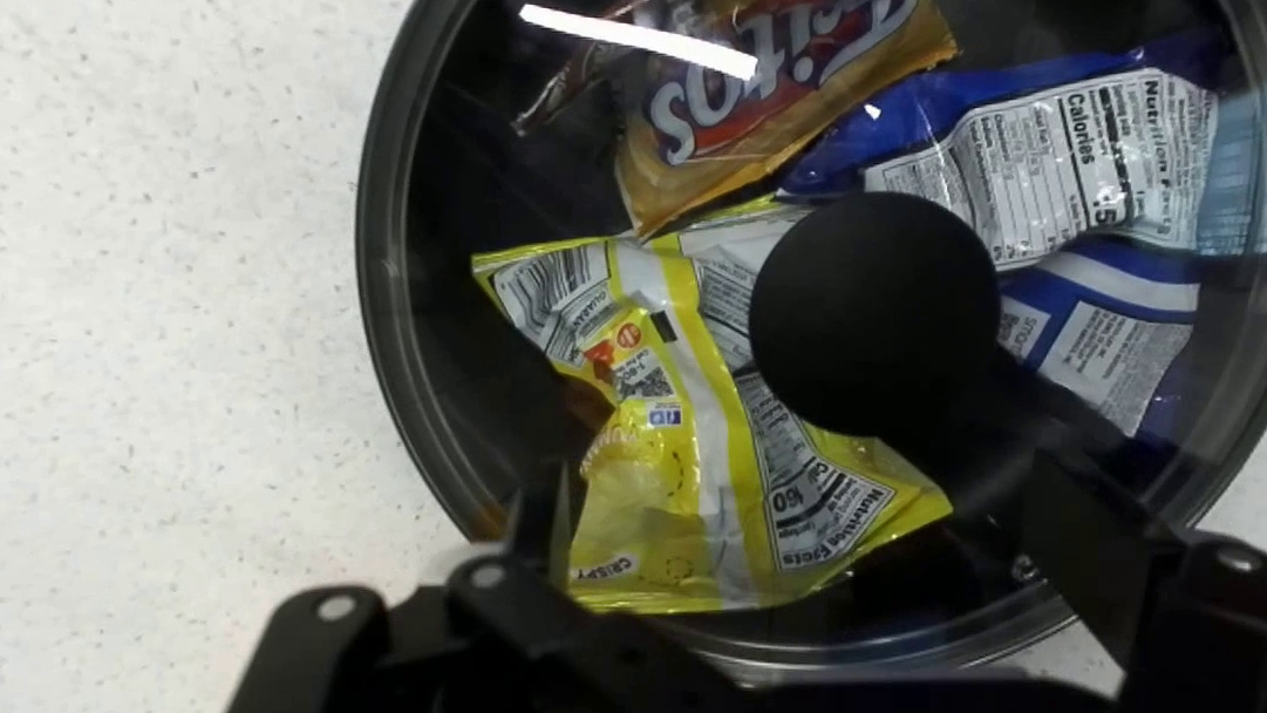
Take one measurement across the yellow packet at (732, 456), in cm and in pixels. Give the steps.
True size ≈ 11.6 cm
Edge pixels: (666, 236), (776, 603)
Apparent size = sqrt((776 - 666)^2 + (603 - 236)^2) = 383 px
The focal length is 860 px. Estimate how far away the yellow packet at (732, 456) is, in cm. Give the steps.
Depth = focal length * true size / apparent size = 860 * 11.6 / 383 = 26.0 cm
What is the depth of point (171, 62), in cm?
29.9
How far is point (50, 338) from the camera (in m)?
0.328
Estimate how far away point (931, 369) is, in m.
0.195
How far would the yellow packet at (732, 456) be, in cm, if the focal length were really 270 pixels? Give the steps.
Depth = focal length * true size / apparent size = 270 * 11.6 / 383 = 8.2 cm
